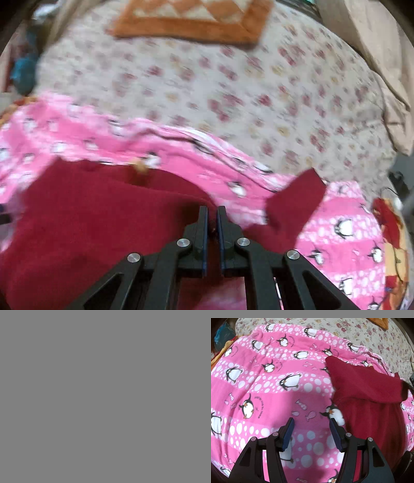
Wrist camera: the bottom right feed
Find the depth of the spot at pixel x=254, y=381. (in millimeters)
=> 167 millimeters
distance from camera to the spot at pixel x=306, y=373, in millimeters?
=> 188 millimeters
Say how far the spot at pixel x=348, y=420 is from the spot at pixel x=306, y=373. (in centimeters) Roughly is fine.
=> 15 centimeters
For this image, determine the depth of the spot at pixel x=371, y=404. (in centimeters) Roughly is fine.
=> 14 centimeters
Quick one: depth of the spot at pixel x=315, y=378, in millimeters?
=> 186 millimeters
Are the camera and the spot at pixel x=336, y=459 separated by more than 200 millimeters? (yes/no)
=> No
